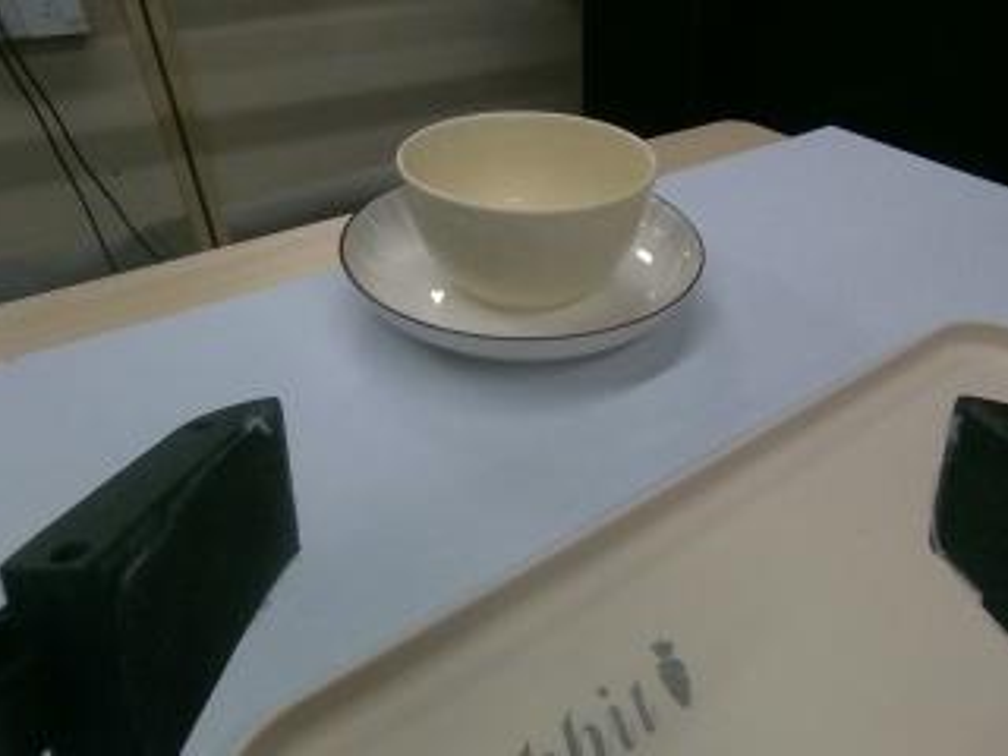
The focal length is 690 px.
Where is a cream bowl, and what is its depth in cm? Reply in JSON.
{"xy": [524, 181], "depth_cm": 37.3}
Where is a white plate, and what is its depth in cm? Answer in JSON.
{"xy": [392, 269], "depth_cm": 35.5}
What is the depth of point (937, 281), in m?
0.38
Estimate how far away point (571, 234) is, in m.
0.28
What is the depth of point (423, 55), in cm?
148.6
